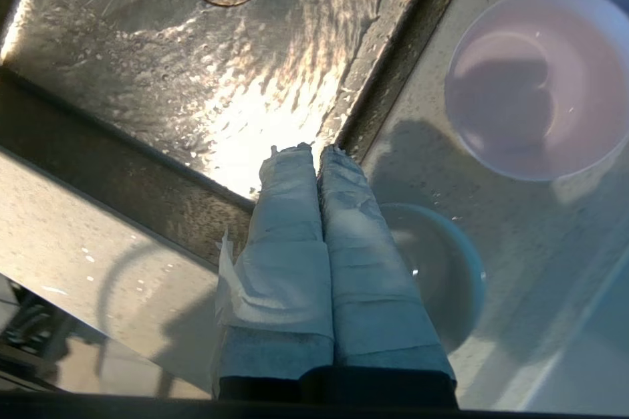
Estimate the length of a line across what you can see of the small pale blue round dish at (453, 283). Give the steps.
Physical size ≈ 9.3 cm
Endpoints: (416, 205), (474, 328)
Size in the image = √((474 − 416)² + (328 − 205)²) = 136 px
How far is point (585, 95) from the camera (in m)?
0.30
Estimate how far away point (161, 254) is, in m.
0.36
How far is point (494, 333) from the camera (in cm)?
33.4
